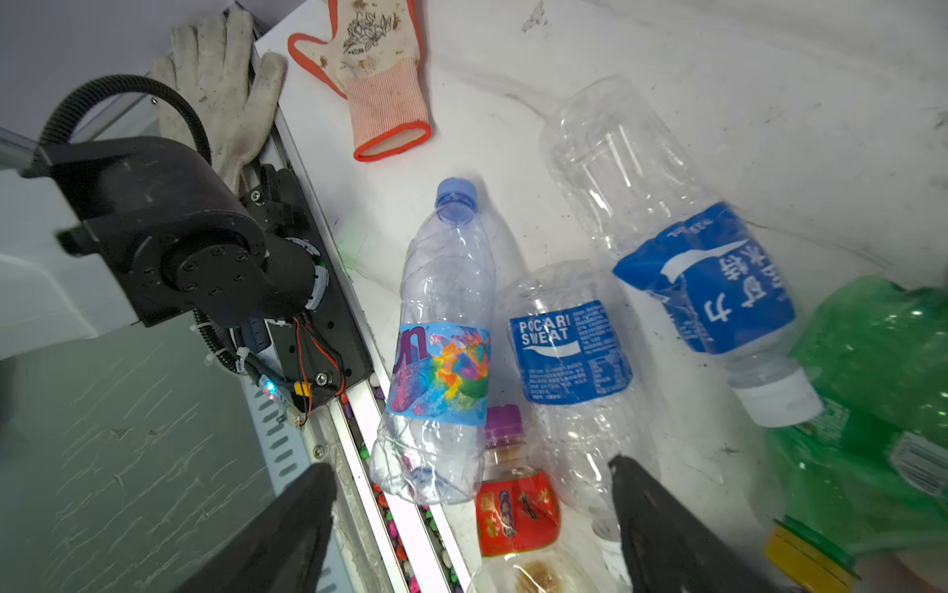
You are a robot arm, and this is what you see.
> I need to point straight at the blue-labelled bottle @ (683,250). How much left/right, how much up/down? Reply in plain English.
The move is 11.4 cm to the right and 2.5 cm up.
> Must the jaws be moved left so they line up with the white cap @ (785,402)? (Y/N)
N
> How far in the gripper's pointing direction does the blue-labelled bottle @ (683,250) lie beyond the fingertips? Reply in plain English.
Looks like 10.1 cm.
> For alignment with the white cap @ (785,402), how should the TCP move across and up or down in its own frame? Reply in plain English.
In the gripper's frame, pointing the fingers straight at the white cap @ (785,402) calls for a shift of 15.7 cm to the right and 3.3 cm down.
